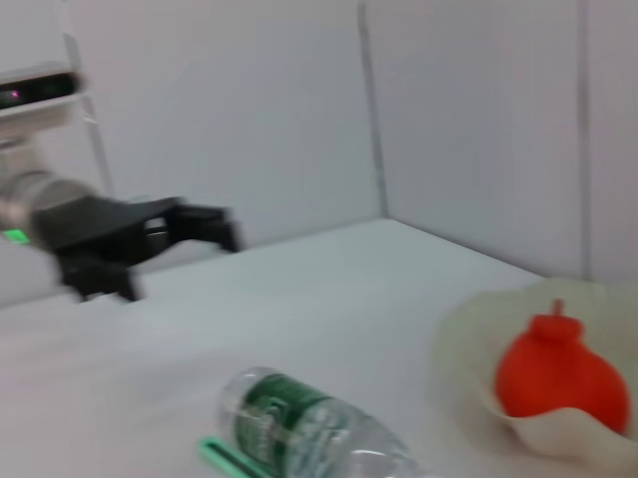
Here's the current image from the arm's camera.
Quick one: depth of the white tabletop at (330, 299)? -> 70.0 cm
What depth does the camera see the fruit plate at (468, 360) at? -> 47.6 cm
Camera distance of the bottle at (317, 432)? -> 36.5 cm
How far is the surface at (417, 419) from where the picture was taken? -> 45.7 cm
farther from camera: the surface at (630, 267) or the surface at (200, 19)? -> The surface at (200, 19)
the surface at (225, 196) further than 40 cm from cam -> Yes
